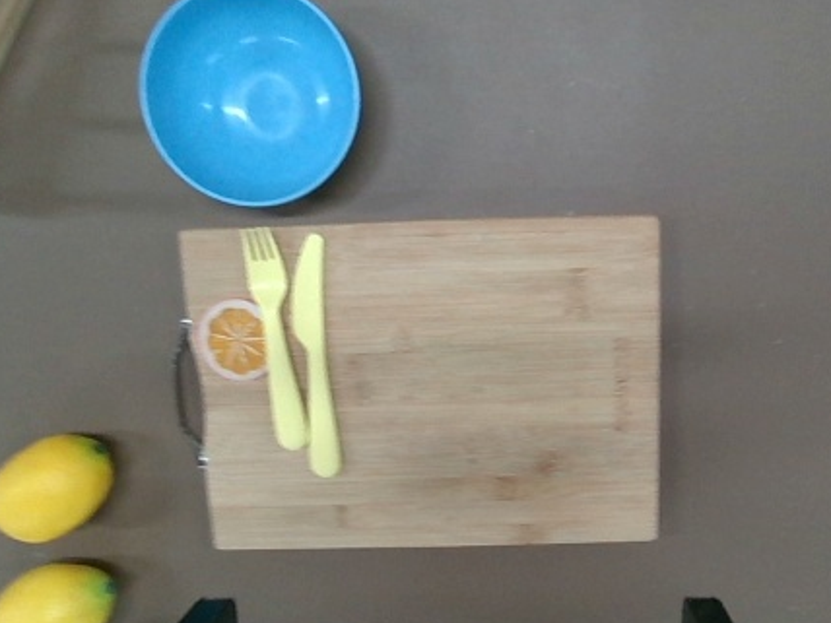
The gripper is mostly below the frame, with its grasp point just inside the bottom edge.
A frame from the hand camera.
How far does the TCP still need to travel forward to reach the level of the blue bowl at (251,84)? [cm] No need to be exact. 35 centimetres
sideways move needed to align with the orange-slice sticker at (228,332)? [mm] 186 millimetres to the left
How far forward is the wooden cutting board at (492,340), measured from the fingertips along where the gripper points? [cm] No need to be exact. 36 centimetres
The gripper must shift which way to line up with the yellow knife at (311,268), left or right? left
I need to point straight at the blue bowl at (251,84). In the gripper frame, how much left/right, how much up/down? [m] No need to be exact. 0.16 metres to the left, 0.19 metres up
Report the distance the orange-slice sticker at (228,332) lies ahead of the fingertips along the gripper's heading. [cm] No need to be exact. 36 centimetres
